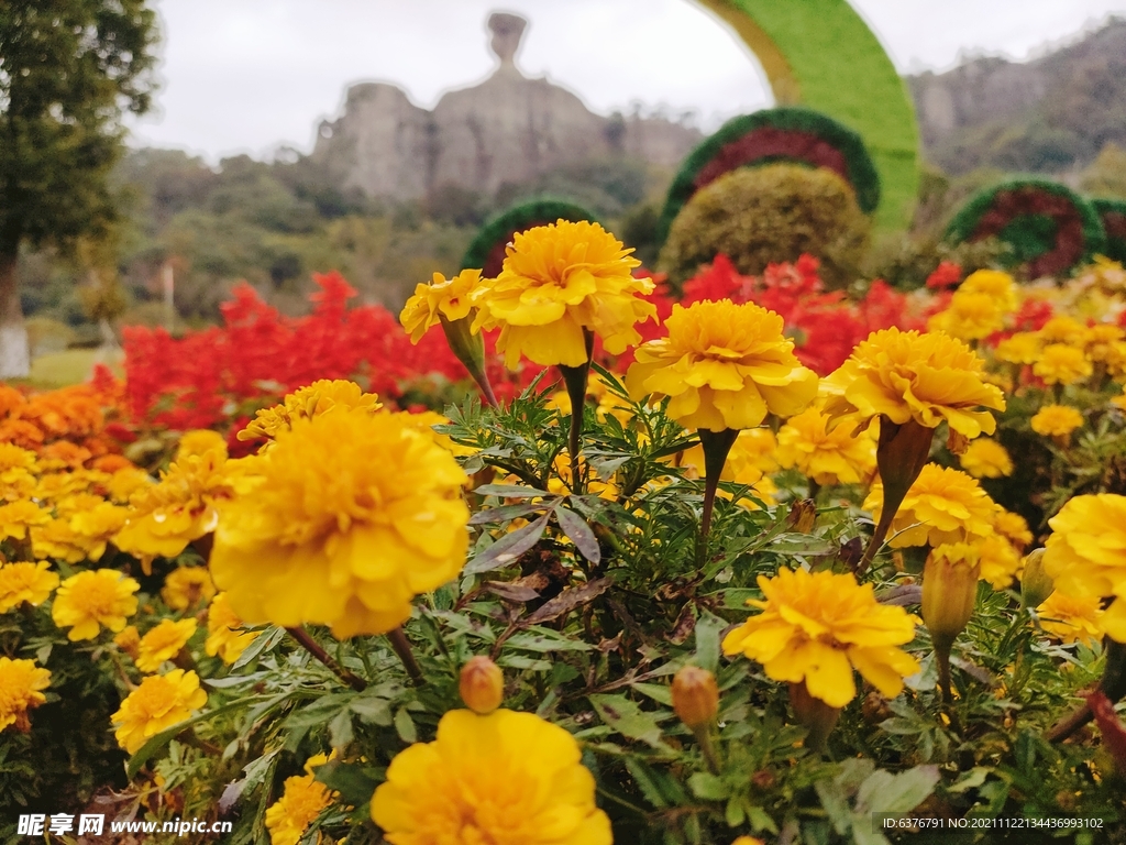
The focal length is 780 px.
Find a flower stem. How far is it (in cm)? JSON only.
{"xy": [576, 407], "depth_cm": 22.1}
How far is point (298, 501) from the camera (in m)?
0.180
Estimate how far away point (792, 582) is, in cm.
19.3
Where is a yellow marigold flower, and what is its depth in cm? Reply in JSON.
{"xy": [341, 525], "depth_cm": 17.8}
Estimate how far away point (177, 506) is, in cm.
26.5
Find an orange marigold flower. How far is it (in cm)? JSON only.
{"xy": [827, 635], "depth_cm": 19.1}
